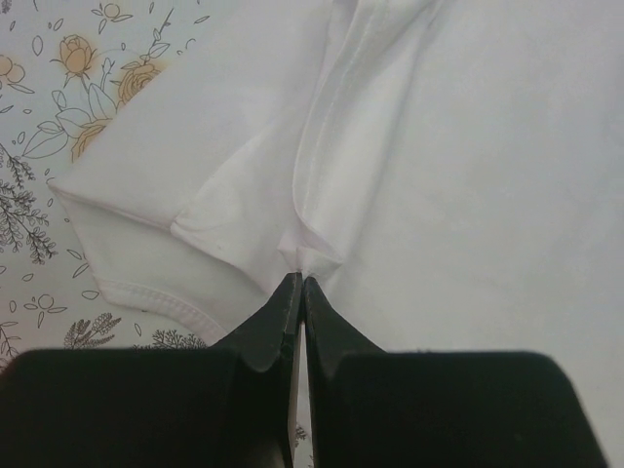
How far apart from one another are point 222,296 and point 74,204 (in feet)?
0.299

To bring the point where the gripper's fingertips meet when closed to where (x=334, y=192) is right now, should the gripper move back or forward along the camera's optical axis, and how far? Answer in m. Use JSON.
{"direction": "forward", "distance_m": 0.044}

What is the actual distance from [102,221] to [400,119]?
16.8cm

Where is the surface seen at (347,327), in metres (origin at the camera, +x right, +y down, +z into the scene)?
(0.010, 0.021, 0.092)

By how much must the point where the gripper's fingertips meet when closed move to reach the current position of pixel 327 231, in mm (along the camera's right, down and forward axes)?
(13, -21, 44)

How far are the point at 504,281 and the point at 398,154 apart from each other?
0.094 meters

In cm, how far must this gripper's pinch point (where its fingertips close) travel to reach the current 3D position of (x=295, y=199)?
5.5

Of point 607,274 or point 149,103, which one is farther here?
point 607,274

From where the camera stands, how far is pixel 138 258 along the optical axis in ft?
0.665

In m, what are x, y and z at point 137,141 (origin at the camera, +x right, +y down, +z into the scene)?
(-0.086, -0.049, 0.196)

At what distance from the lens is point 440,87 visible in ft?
0.681

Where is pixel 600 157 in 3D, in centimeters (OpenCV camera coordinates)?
(16.8, -4.5, 21.4)

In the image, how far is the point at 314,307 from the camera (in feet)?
0.348

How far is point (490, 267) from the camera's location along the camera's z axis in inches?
8.48

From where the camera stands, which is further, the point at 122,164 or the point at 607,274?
the point at 607,274

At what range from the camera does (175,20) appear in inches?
7.84

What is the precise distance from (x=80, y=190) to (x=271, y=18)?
134 millimetres

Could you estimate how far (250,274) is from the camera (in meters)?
0.196

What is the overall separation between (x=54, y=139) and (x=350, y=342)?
0.654 ft

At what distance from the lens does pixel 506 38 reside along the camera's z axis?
0.208 meters

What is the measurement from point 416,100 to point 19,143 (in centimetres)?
21.4

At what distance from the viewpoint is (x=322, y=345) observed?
0.080 m

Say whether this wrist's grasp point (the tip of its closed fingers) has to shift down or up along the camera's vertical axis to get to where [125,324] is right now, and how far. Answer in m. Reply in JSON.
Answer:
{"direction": "down", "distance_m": 0.029}

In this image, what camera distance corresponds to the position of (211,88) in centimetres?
19.9
